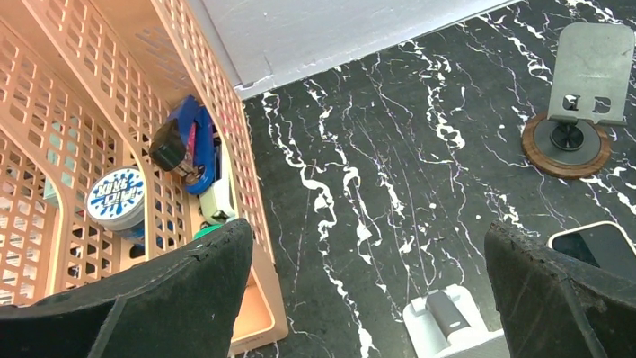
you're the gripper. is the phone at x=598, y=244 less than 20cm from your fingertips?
nope
